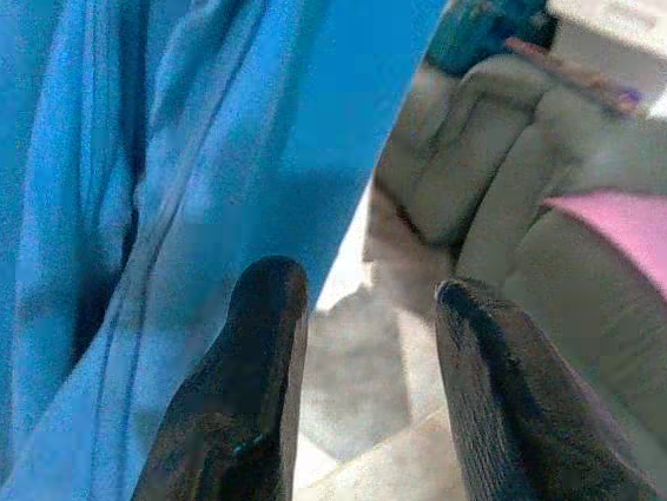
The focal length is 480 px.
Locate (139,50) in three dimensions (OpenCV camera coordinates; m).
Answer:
(-0.050, -0.052, 0.124)

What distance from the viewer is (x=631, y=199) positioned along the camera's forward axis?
967 millimetres

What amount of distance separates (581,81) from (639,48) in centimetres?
14.1

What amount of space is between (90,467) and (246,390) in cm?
6.1

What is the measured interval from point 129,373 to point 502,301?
0.08 meters

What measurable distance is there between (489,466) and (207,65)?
103 millimetres

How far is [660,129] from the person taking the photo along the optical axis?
3.167 feet

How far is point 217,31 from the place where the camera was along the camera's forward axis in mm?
113

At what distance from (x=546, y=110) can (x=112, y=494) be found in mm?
1053

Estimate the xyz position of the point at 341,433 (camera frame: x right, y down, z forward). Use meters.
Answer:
(0.014, 0.341, 0.878)

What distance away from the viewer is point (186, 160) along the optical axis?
114 mm

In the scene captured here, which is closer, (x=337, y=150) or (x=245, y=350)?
(x=245, y=350)

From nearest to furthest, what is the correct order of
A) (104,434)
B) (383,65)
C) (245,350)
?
(245,350) < (104,434) < (383,65)

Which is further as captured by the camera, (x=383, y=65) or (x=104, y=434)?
(x=383, y=65)

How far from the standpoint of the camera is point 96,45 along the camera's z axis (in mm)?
119

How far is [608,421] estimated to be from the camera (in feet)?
0.20

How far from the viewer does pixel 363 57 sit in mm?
121

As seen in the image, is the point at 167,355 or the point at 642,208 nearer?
the point at 167,355

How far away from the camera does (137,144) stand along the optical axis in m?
0.13

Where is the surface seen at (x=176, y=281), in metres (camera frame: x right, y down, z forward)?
(-0.035, 0.007, 0.106)

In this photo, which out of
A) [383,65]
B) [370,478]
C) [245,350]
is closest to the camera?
[245,350]

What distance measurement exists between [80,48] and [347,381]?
906 millimetres

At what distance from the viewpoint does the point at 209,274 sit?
0.11m
